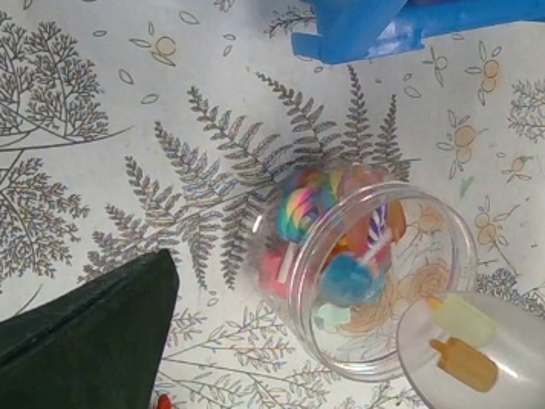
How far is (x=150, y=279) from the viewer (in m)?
0.14

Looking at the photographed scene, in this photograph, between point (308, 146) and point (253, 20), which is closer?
point (253, 20)

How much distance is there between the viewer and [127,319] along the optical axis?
0.420 feet

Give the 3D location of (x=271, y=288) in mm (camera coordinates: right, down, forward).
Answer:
(1, 37, 296)

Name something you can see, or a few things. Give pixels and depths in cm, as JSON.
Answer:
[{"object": "jar", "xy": [349, 276], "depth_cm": 28.4}]

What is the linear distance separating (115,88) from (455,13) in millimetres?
133

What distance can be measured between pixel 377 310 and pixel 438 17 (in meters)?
0.16

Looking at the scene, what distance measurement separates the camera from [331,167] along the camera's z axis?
1.002 ft

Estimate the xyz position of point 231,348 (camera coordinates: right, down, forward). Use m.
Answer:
(-0.018, 0.067, 0.316)

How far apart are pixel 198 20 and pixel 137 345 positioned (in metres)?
0.17

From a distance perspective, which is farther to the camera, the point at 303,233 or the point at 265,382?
the point at 265,382

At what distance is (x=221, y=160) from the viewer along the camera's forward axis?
0.29 m

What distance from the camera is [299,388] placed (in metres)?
0.34

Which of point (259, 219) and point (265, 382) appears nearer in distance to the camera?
point (259, 219)

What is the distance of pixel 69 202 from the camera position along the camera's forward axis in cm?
26.9

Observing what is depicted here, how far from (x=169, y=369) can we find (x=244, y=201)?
0.08m

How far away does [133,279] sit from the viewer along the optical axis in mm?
132

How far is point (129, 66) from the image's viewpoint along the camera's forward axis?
262mm
